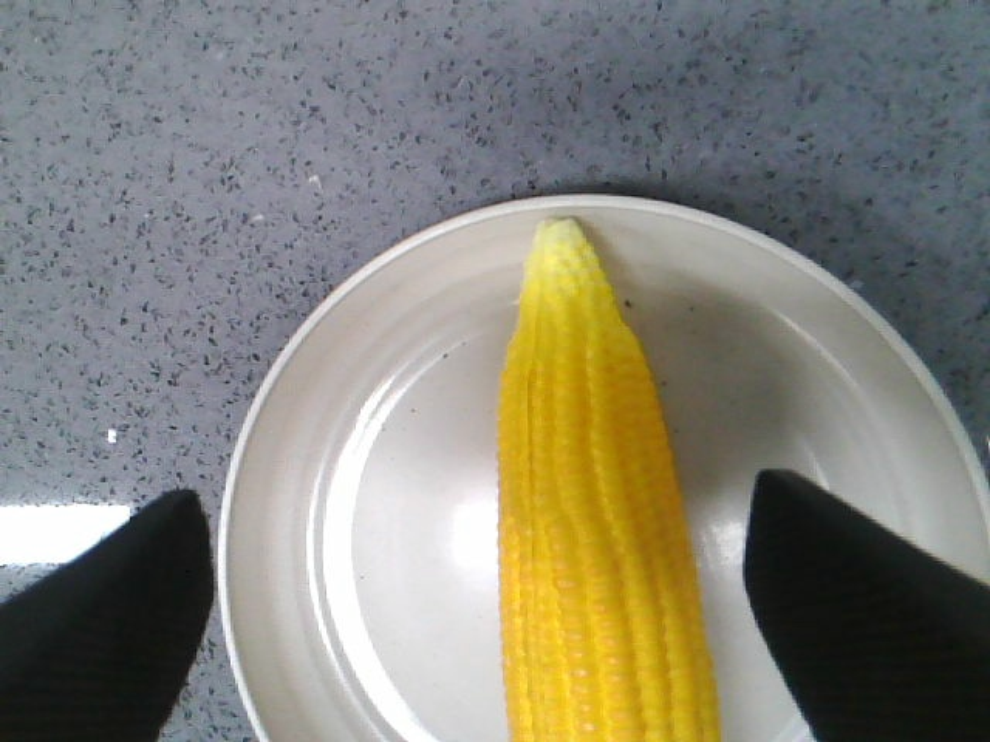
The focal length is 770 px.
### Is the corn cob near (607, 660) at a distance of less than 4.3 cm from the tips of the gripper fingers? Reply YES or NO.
NO

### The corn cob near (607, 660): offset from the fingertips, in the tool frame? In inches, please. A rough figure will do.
1 right, 2 down and 1 forward

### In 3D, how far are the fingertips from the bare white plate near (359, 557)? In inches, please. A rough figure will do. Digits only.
5

